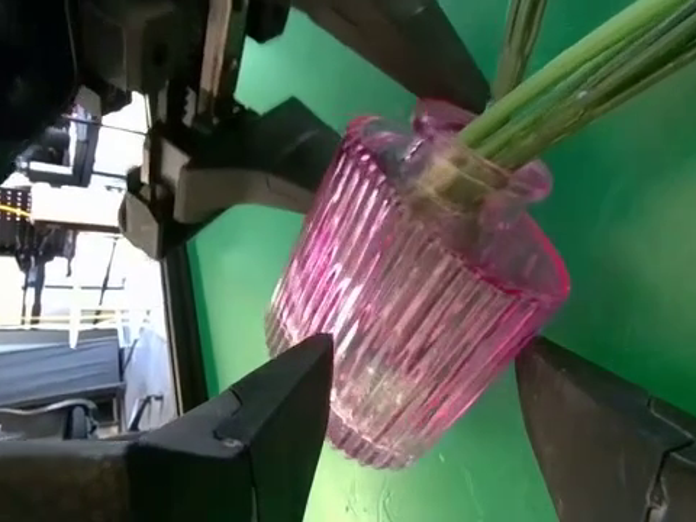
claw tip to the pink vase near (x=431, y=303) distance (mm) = 22
